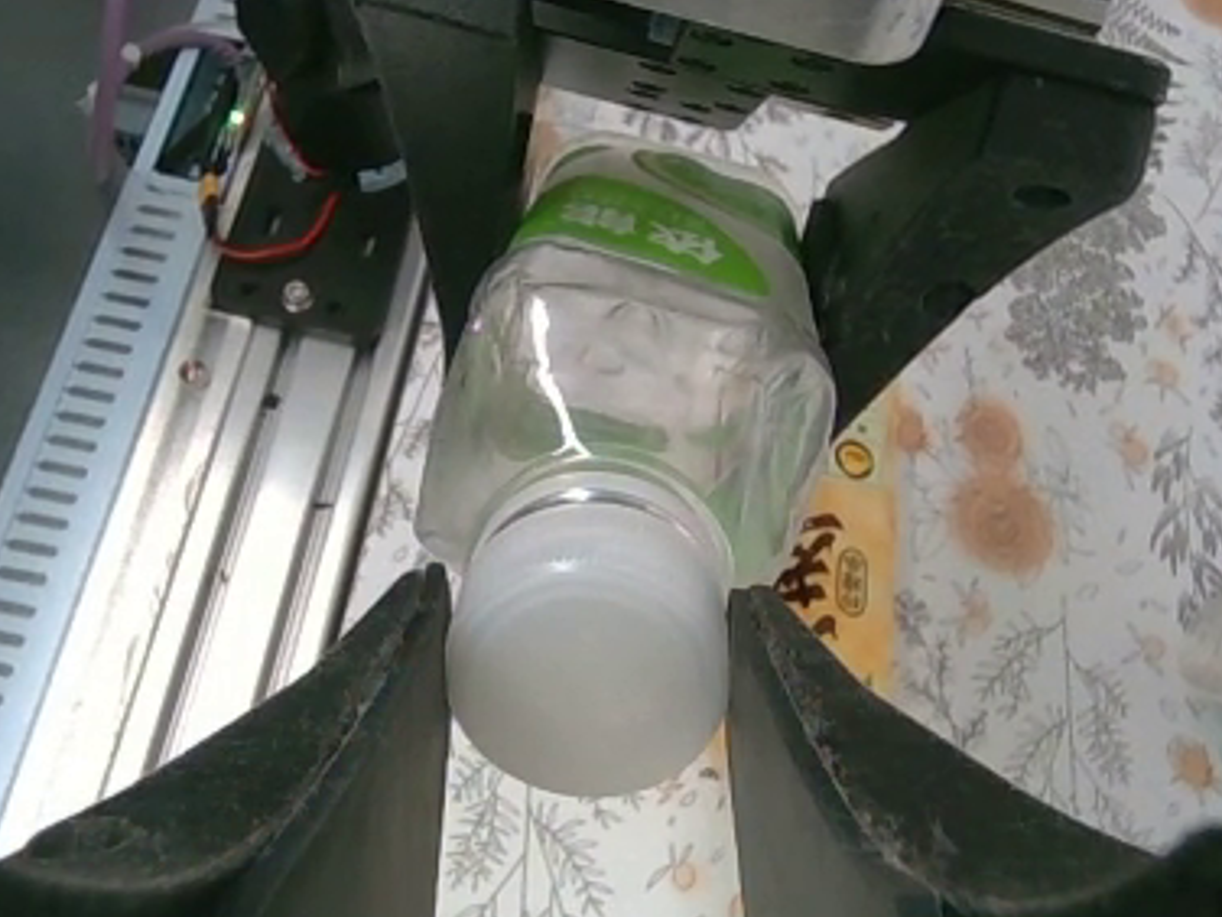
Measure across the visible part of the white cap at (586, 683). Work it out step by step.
Real span ≈ 3.4 cm
Endpoints: (586, 492), (586, 795)
Apparent span = 795 − 492 = 303 px
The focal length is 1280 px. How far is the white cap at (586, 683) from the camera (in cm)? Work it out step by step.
Distance = focal length × real span ÷ apparent span = 1280 × 3.4 ÷ 303 = 14.4 cm
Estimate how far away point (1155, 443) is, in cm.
56.8
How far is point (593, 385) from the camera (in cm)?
17.2
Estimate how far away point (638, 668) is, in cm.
13.9
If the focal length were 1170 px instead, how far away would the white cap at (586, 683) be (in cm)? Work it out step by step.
Distance = focal length × real span ÷ apparent span = 1170 × 3.4 ÷ 303 = 13.1 cm
